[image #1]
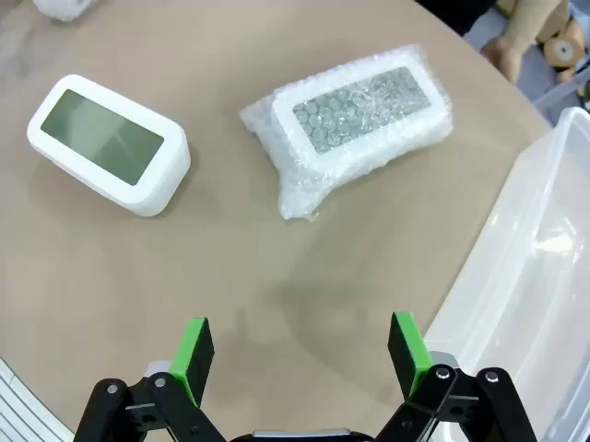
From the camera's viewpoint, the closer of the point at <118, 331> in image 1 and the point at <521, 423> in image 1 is the point at <521, 423> in image 1.
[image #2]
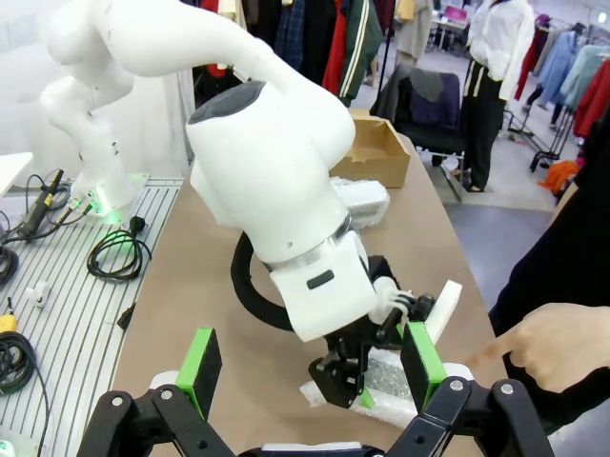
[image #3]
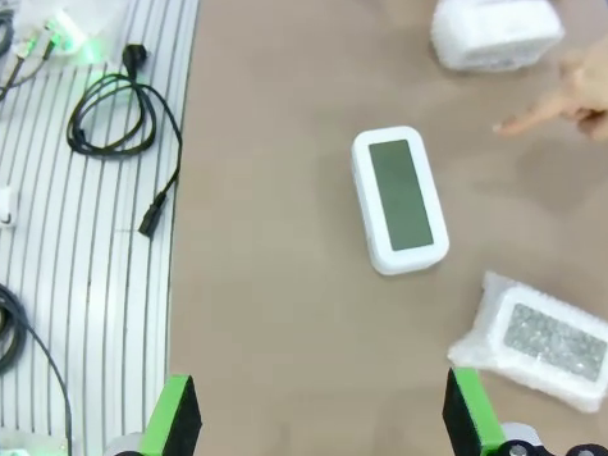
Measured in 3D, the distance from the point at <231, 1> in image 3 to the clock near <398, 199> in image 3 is 351 mm.
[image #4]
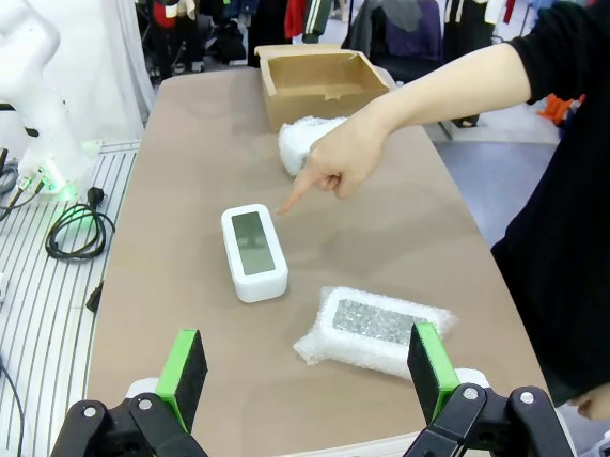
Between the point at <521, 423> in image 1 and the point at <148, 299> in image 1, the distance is 252 mm.
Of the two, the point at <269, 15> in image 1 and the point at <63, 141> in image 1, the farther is the point at <269, 15> in image 1.
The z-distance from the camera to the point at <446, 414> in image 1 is 89 mm.
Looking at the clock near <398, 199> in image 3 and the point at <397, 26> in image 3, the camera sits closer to the clock near <398, 199> in image 3.
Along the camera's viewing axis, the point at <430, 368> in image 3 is 424 mm out.
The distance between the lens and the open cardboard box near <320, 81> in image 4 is 900 mm.
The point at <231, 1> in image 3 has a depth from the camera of 557 mm.
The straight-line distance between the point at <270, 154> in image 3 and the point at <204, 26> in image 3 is 207 mm.
